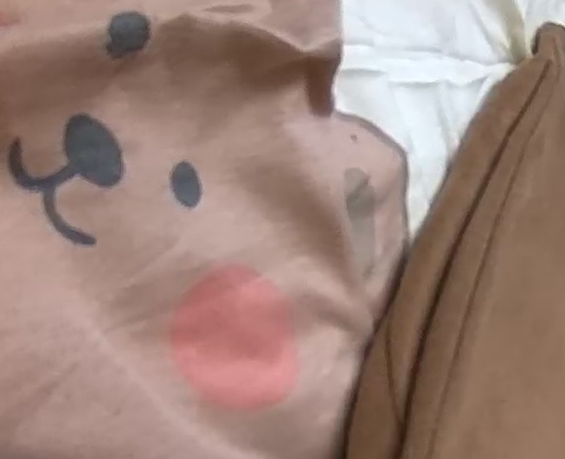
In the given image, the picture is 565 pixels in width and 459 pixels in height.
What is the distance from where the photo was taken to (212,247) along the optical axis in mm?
135

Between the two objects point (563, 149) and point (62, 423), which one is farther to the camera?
point (563, 149)

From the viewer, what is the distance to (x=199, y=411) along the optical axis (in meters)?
0.125

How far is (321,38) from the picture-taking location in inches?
5.88

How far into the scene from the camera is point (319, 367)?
151 millimetres

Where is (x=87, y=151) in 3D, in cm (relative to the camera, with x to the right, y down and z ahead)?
(-3.7, -1.6, 11.6)

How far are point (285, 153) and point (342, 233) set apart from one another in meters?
0.026

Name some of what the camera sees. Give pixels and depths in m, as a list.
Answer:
- brown garment [516,321]: 0.221 m

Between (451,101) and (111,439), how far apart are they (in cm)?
17.9

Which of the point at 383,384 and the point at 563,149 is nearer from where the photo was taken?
the point at 383,384

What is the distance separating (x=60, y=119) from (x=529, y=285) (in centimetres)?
18.9

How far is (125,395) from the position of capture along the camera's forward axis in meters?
0.110

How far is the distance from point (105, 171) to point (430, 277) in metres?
0.097

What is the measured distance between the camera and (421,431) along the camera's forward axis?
0.143 m

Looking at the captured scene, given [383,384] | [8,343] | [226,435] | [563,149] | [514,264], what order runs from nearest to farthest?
[8,343], [226,435], [383,384], [514,264], [563,149]

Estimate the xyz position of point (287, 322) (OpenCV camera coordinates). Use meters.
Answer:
(0.001, 0.022, 0.148)

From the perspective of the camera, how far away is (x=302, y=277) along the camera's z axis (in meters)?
0.153

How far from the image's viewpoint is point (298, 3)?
15.6 cm
